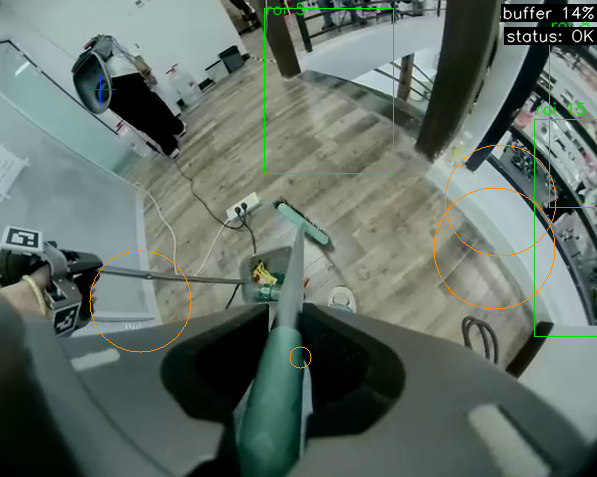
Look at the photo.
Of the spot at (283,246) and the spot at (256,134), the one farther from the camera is the spot at (256,134).
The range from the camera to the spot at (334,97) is 1082 millimeters.
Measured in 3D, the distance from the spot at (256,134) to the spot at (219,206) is 625 millimeters.
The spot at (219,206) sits 1069 millimeters from the camera.
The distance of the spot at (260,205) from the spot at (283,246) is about 294 millimeters.
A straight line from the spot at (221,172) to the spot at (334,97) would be 1039 millimeters long.
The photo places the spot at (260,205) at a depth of 984 millimeters.
